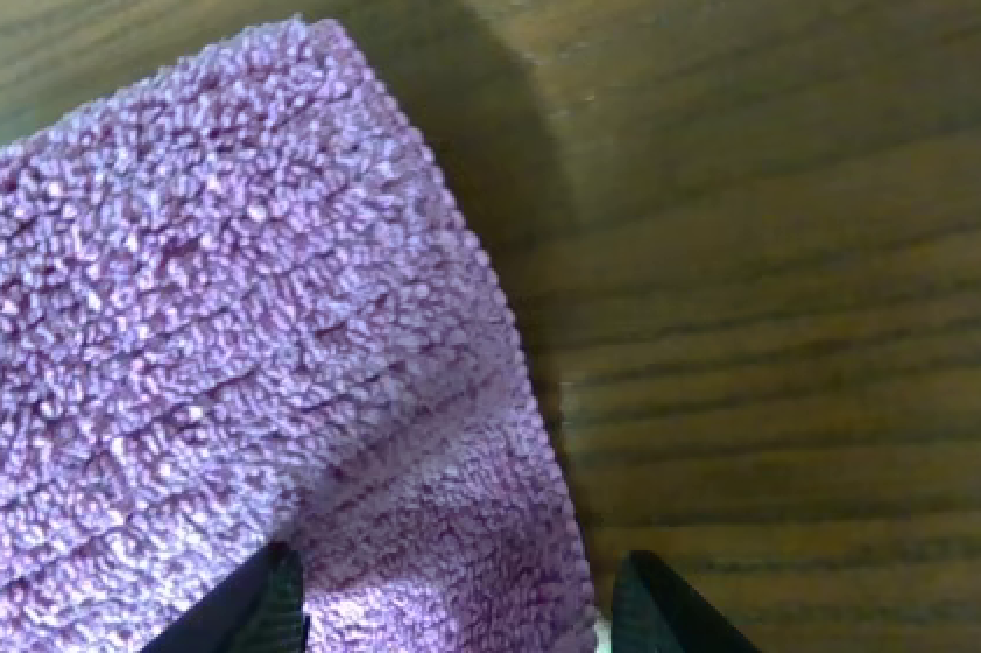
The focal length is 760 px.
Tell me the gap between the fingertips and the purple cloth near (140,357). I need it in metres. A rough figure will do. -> 0.05
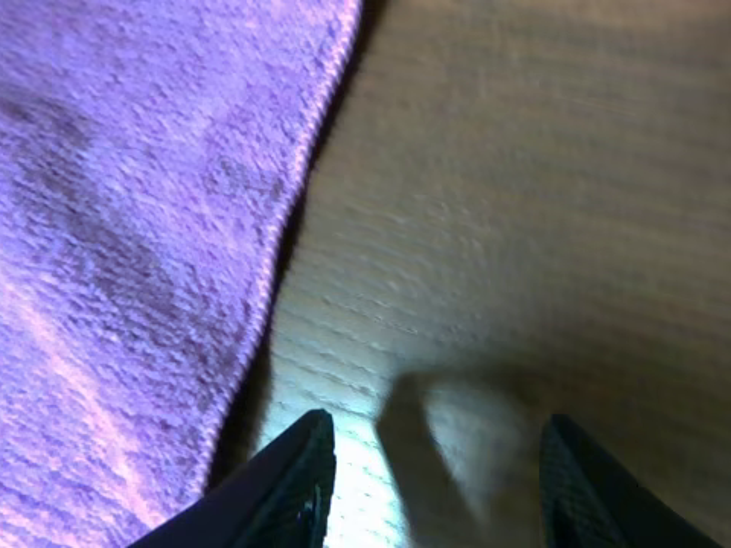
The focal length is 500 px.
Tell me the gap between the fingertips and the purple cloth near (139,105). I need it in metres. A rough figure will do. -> 0.12
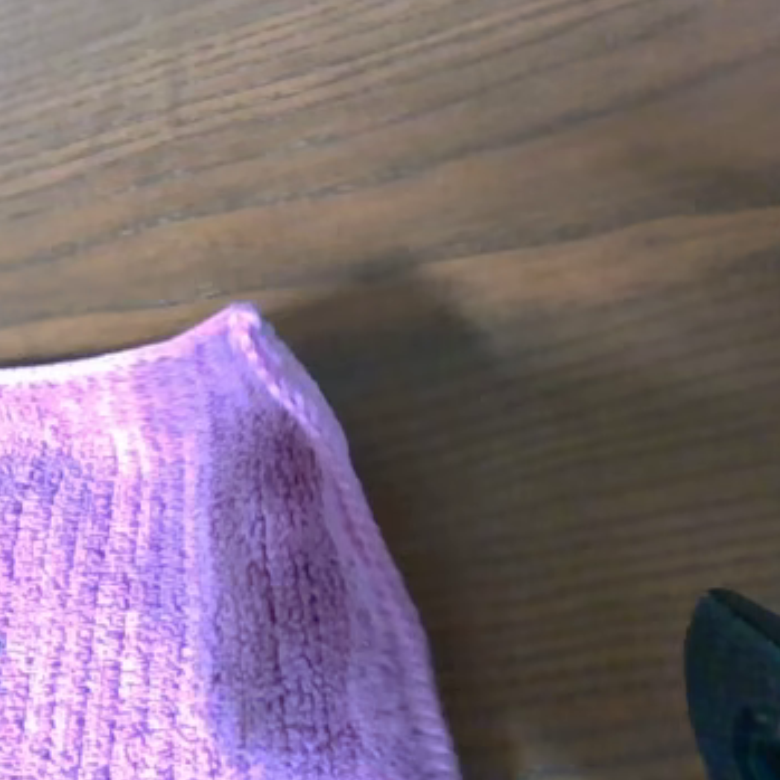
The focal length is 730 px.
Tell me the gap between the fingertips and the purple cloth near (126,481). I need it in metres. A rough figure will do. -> 0.09
